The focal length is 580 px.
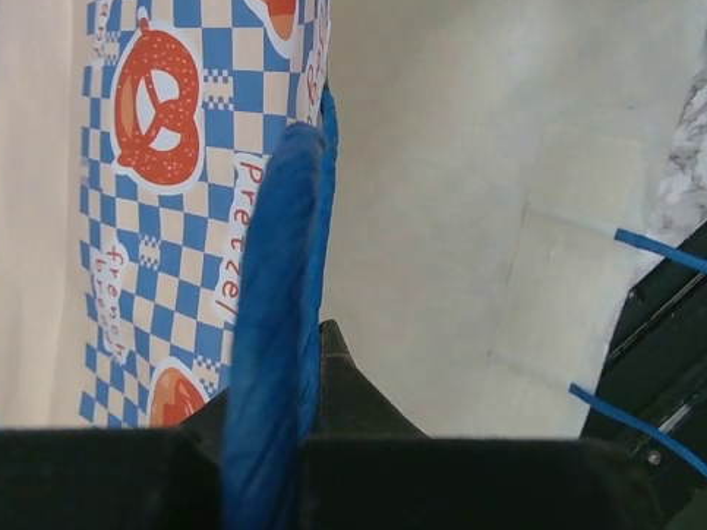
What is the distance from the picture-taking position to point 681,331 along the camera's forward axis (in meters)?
0.464

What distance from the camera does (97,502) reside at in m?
0.031

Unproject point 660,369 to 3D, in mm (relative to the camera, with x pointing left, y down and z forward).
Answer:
(-246, 84, 464)

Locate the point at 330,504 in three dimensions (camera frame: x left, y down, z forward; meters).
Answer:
(0.001, 0.013, 0.032)

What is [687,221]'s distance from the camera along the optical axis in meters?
0.461

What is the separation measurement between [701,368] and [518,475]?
0.515 m

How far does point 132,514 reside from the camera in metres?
0.031

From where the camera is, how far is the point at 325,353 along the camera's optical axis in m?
0.115

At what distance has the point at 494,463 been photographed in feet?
0.110

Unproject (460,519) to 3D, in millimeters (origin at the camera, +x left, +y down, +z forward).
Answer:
(-6, 14, 31)

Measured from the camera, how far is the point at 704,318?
46.5cm

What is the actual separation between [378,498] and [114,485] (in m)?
0.015

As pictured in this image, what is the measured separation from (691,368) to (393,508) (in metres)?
0.515

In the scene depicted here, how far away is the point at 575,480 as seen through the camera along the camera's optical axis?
3.3cm

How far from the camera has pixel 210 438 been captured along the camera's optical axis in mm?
74

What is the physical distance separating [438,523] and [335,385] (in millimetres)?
67
